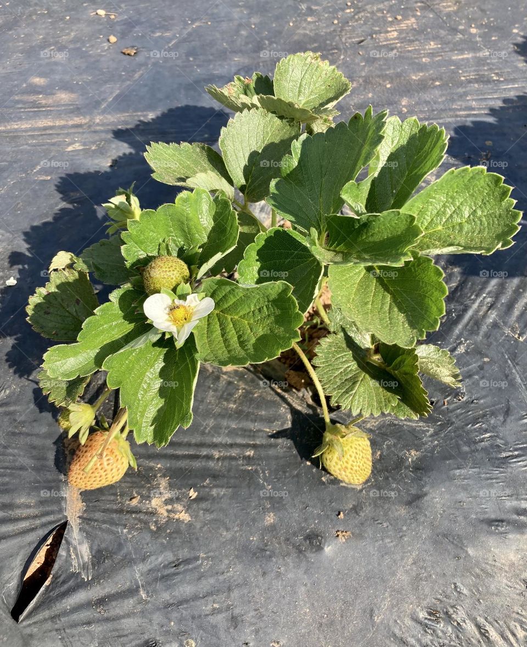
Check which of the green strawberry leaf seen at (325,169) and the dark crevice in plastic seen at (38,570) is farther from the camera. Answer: dark crevice in plastic
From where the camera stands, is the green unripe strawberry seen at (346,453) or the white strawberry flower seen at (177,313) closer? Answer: white strawberry flower
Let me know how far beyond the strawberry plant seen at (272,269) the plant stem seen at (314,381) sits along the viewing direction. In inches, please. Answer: 1.9
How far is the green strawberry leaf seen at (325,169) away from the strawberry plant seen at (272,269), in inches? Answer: 1.9
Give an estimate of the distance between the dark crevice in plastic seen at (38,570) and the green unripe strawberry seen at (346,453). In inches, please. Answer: 6.3
